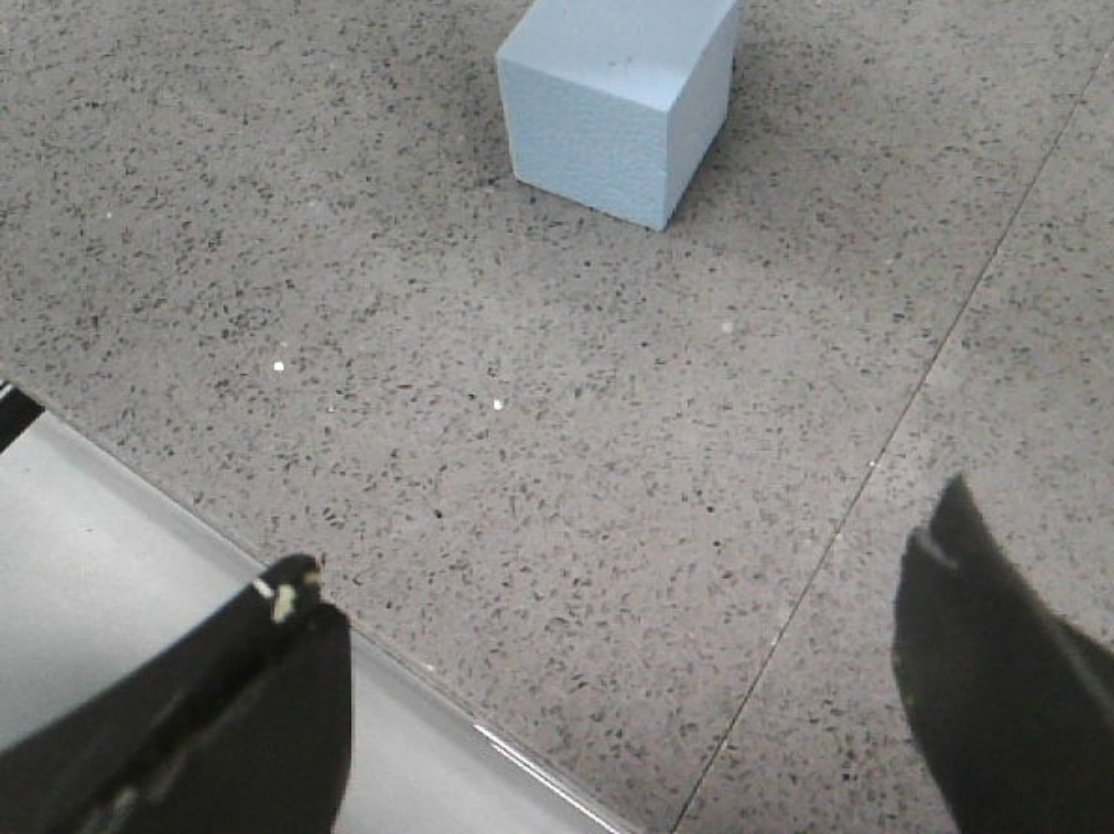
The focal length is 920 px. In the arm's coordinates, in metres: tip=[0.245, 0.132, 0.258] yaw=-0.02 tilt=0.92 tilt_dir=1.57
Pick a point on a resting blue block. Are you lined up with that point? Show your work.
Resting blue block: pixel (618, 81)
Spot straight below the gripper: (632, 788)
Offset right in the image ≈ 0.002 m
Offset up in the image ≈ 0.185 m
Image right, in the arm's axes = (cos(yaw), sin(yaw)) = (cos(-0.02), sin(-0.02)) = (1.000, -0.020)
Image up, in the arm's axes = (-sin(yaw), cos(yaw)) = (0.020, 1.000)
Move = offset right × image right + offset up × image up = 0.002 × (1.000, -0.020) + 0.185 × (0.020, 1.000) = (0.006, 0.185) m
Goal = tip + move = (0.245, 0.132) + (0.006, 0.185) = (0.251, 0.317) m
Distance to move = √(0.006² + 0.185²) = 0.185 m
Lined up (within 0.02 m)? 0.185 ≥ 0.02, so no
